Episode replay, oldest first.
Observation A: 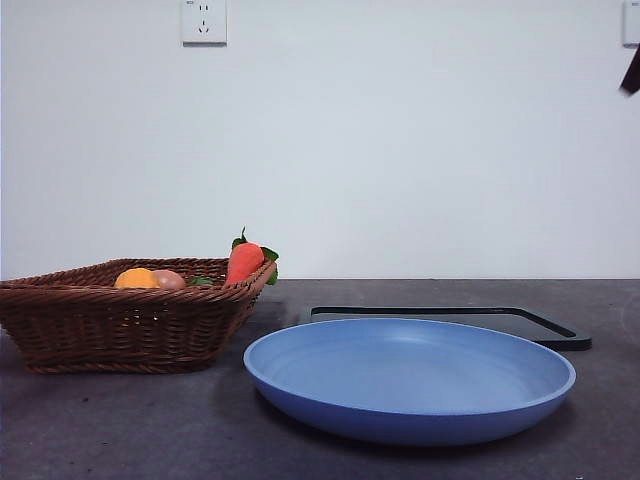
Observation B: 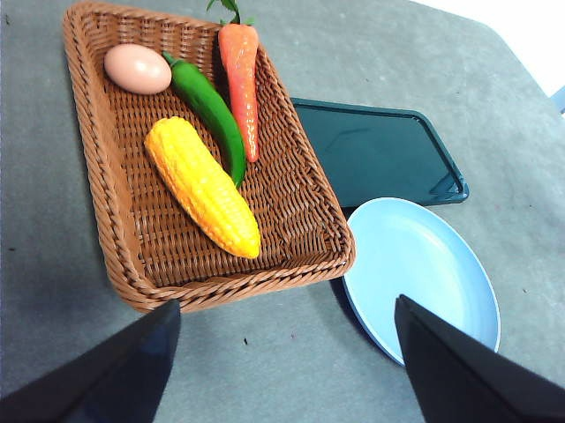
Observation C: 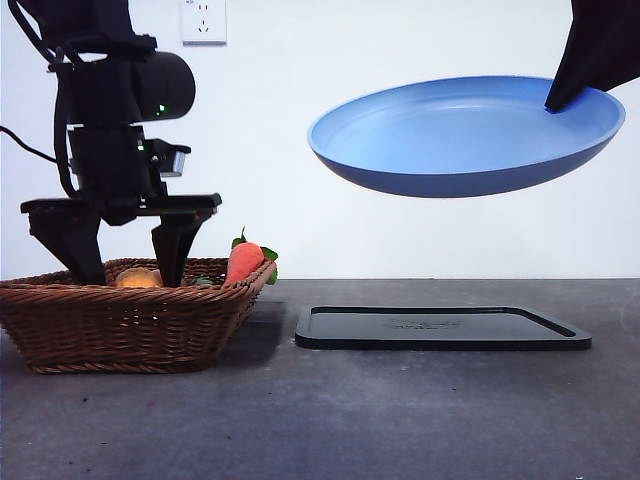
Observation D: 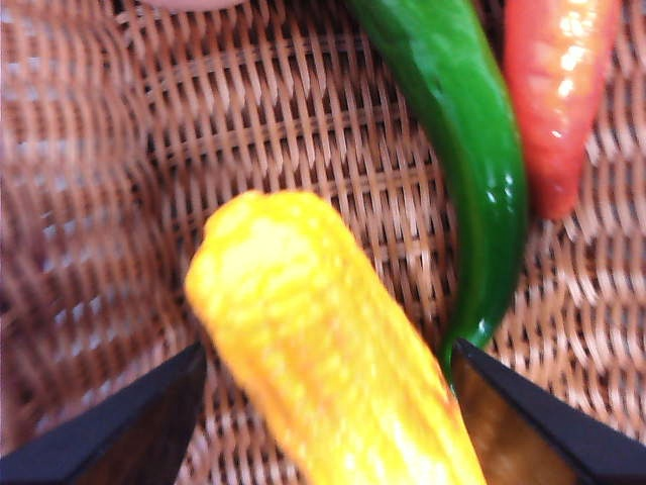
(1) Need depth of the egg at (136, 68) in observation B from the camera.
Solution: About 14.6 inches.
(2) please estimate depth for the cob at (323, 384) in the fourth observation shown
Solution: About 4.3 inches.
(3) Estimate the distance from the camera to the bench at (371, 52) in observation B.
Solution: About 27.3 inches.
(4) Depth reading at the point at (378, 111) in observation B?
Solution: About 23.3 inches.
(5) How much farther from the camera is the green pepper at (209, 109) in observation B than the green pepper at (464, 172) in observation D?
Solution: 10.3 inches.
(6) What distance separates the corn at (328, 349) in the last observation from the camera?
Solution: About 4.2 inches.
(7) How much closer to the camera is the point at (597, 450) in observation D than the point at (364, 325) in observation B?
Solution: 11.7 inches.
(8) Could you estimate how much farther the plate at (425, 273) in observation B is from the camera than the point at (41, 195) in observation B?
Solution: About 5.7 inches.
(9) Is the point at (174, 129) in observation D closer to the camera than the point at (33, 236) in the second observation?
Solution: Yes.
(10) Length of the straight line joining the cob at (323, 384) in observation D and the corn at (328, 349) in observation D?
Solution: About 0.3 inches.
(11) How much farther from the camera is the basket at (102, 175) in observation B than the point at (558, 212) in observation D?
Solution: 5.3 inches.
